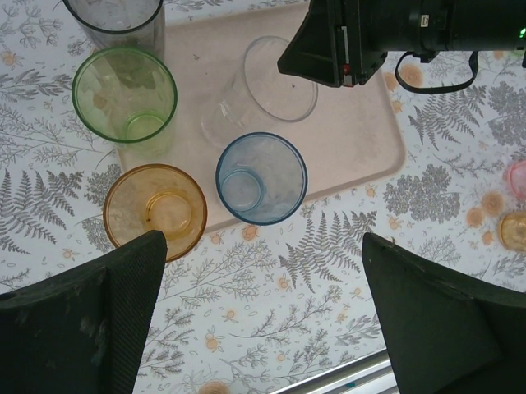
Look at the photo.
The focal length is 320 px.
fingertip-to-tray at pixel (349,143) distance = 34.7 centimeters.
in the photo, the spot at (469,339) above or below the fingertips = Below.
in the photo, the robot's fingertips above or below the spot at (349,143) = Below.
